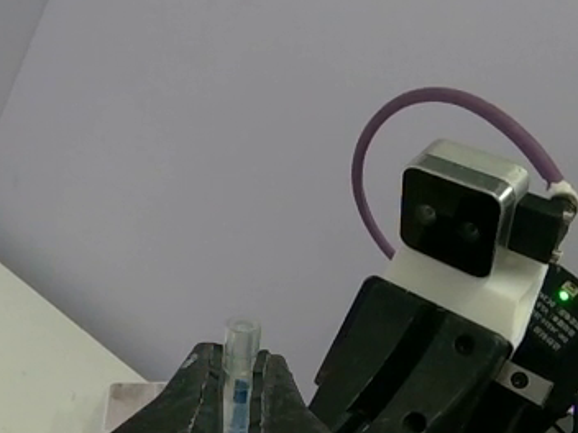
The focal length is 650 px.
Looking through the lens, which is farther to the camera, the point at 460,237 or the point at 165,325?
the point at 165,325

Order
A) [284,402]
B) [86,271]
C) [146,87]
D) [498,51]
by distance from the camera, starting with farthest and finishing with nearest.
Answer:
[86,271] > [146,87] > [498,51] > [284,402]

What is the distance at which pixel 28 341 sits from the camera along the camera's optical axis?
0.802 meters

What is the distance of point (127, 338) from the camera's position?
921mm

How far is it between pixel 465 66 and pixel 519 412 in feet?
1.886

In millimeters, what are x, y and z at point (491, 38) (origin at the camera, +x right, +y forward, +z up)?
(220, 734, 192)

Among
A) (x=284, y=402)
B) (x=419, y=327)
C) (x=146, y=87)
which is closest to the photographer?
(x=284, y=402)

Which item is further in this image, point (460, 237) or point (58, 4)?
point (58, 4)

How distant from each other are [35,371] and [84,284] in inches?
7.64

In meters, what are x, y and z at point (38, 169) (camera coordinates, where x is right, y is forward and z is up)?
(-0.362, 0.931, 0.067)

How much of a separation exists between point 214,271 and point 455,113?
36.5 cm

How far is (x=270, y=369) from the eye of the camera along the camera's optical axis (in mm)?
125

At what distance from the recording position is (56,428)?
0.697 meters

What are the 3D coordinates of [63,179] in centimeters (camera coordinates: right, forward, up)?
(-32.3, 92.2, 5.2)

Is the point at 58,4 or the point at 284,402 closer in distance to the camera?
the point at 284,402

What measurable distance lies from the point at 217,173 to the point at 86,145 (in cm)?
20.0

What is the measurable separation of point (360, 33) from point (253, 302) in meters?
0.359

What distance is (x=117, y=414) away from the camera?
2.273 feet

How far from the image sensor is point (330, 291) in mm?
826

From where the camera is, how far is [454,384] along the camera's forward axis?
0.215 metres

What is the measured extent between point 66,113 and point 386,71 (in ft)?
1.454

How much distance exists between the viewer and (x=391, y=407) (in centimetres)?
21.2

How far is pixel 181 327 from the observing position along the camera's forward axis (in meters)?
0.894
